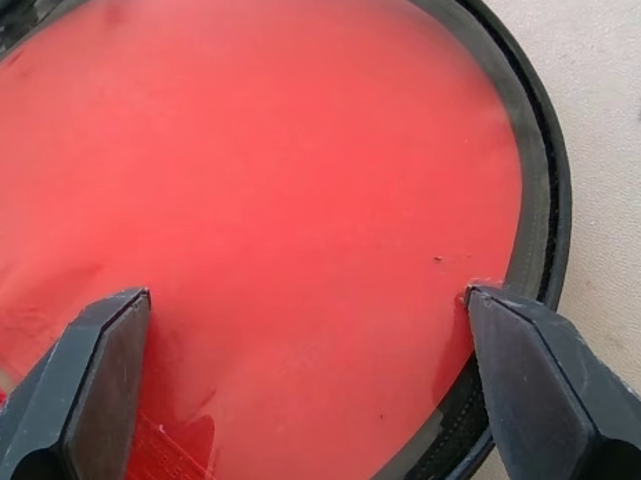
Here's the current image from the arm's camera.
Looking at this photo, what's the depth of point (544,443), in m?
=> 0.089 meters
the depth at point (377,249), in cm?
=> 13.3 centimeters
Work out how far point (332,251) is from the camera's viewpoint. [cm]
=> 13.1 centimeters
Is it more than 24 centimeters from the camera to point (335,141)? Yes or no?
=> no
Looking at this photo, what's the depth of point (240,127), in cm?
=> 14.3 centimeters
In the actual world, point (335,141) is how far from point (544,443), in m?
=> 0.086 meters
